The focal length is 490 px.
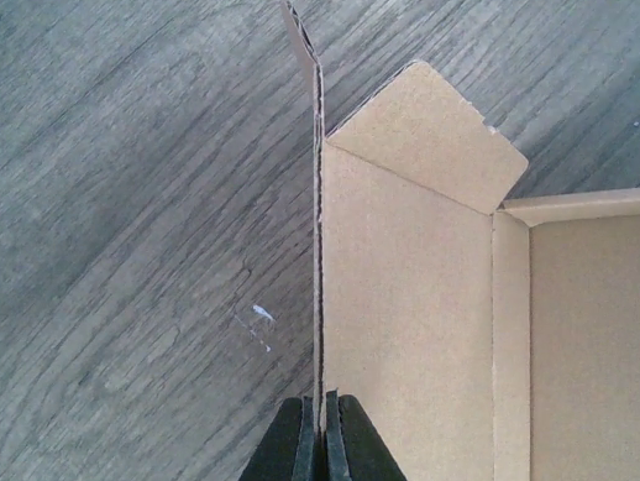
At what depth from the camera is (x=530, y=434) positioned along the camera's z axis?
22.3cm

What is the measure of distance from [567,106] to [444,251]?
12.2cm

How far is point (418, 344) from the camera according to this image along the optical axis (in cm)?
15.4

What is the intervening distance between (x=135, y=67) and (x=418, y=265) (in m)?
0.180

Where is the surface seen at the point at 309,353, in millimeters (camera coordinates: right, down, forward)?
(-5, 54, 234)

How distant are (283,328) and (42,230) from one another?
131 millimetres

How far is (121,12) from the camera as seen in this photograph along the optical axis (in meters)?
0.246

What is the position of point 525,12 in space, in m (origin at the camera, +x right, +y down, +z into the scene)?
(0.102, -0.112, 0.239)

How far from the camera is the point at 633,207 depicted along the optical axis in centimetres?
19.8

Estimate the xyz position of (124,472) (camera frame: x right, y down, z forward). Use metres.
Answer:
(-0.096, 0.114, 0.233)

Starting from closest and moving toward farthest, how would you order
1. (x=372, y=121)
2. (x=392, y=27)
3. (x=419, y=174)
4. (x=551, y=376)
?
(x=372, y=121) → (x=419, y=174) → (x=551, y=376) → (x=392, y=27)

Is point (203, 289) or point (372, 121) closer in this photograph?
point (372, 121)

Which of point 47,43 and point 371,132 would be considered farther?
point 47,43

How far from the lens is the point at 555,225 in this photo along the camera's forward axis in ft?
0.748

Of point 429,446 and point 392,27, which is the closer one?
point 429,446

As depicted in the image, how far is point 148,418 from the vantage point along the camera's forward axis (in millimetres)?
234

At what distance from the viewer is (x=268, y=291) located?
9.29 inches

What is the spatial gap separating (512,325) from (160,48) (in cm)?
21.7

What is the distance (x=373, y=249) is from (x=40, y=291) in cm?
18.8

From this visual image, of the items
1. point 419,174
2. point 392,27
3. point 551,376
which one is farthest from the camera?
point 392,27

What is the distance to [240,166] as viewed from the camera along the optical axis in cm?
24.0

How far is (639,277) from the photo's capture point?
0.203 meters

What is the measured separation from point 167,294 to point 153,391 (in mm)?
48
